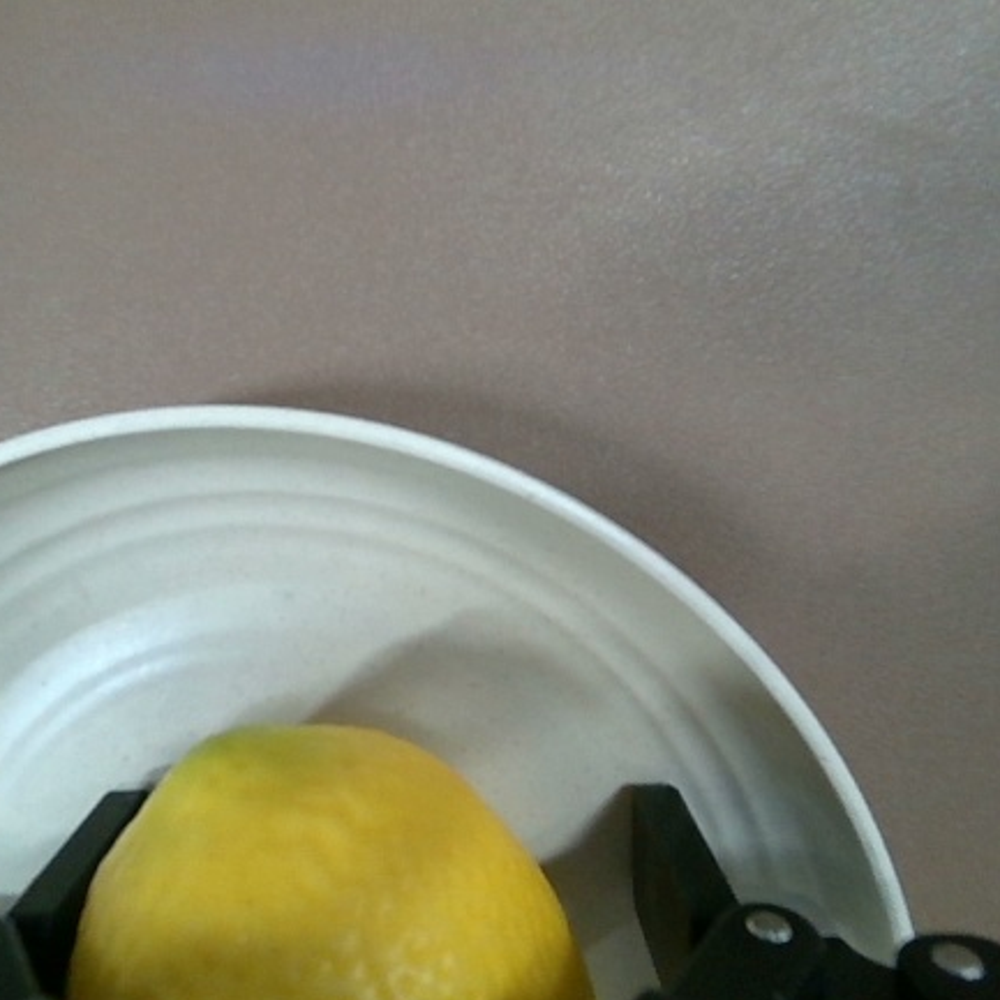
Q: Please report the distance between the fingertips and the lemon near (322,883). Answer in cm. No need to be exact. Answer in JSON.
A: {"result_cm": 7}
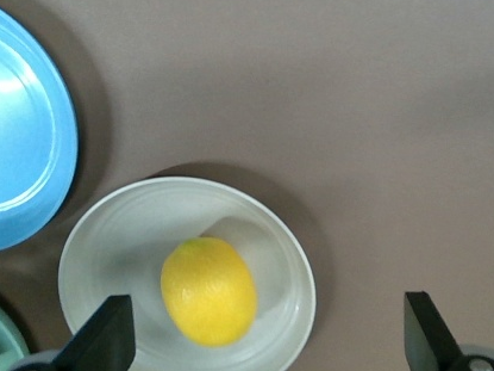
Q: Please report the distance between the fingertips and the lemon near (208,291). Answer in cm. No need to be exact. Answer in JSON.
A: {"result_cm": 15}
